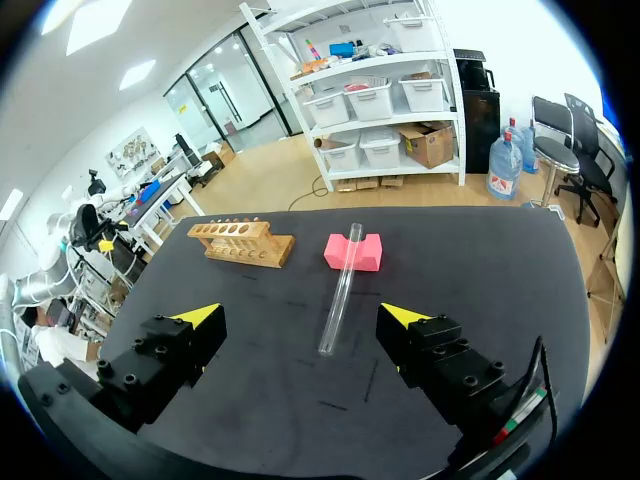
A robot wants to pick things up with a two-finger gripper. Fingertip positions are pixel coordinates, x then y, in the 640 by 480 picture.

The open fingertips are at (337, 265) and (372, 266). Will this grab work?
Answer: No

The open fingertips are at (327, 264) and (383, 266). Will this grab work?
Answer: Yes

